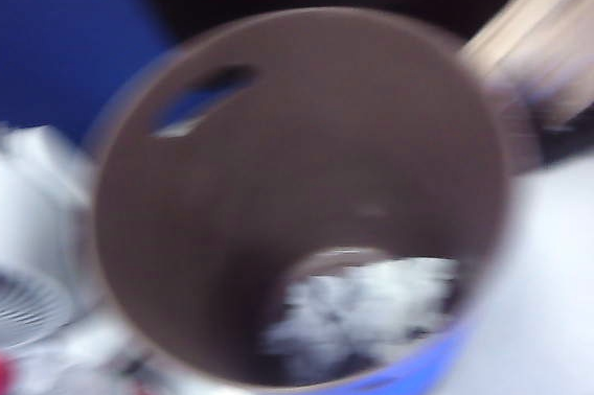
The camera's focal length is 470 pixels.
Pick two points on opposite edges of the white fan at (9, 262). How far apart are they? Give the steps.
Real size ≈ 20.1 cm
Opposite edges: (9, 129), (9, 347)
Size in pixels = 347 - 129 = 218 px
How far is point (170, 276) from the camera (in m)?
0.303
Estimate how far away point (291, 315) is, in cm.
39.9
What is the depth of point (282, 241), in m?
0.420
